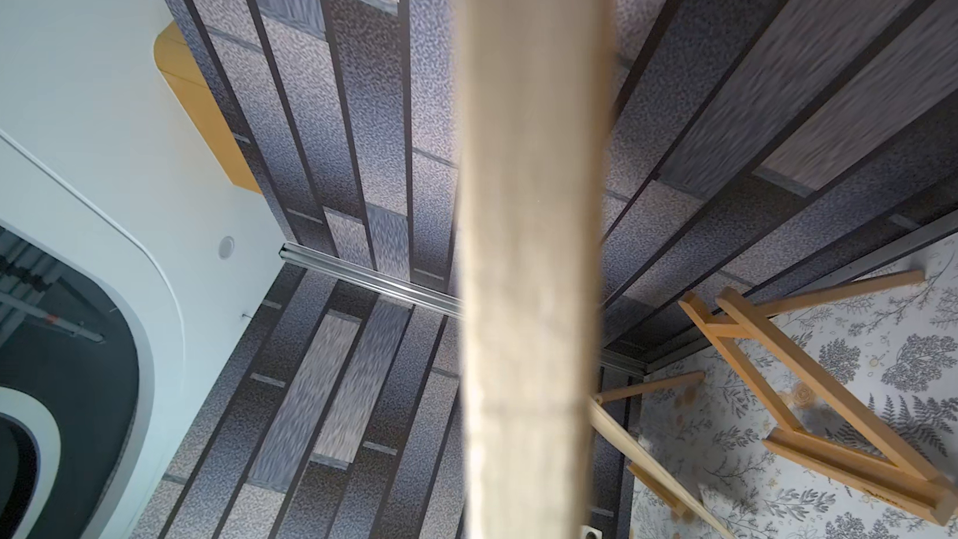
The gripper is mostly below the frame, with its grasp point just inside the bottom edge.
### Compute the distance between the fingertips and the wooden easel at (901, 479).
About 17.7 inches

